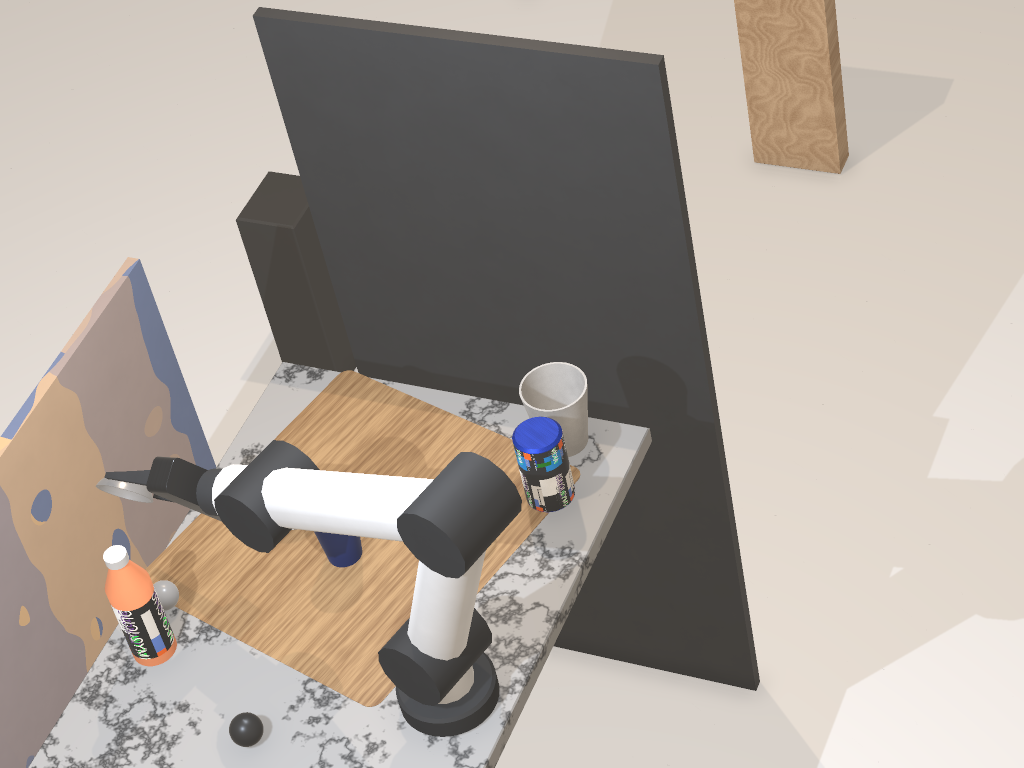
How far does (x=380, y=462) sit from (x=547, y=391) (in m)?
0.252

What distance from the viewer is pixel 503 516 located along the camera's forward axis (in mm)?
2704

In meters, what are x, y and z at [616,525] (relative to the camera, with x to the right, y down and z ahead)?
(0.163, 0.220, 3.826)

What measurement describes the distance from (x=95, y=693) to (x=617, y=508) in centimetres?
72.2

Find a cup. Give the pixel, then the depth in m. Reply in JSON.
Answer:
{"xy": [559, 400], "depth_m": 3.331}

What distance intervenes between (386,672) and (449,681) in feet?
0.301

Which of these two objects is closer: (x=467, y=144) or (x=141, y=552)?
(x=467, y=144)

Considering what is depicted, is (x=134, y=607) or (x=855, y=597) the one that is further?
(x=855, y=597)

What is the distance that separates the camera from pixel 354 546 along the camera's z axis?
322.0 centimetres

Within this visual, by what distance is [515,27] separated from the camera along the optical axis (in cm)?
537.5

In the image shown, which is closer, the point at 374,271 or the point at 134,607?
the point at 134,607

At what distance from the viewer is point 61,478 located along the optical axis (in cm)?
342.2

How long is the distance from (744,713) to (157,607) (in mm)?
1209

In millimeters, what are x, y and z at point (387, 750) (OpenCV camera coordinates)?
(-153, 450, 3016)

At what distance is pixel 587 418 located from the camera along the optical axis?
129.81 inches

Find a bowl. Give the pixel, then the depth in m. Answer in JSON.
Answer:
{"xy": [126, 490], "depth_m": 3.277}

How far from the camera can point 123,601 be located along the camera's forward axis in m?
3.084

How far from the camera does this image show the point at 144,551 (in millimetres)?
3664

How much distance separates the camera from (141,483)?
123.87 inches
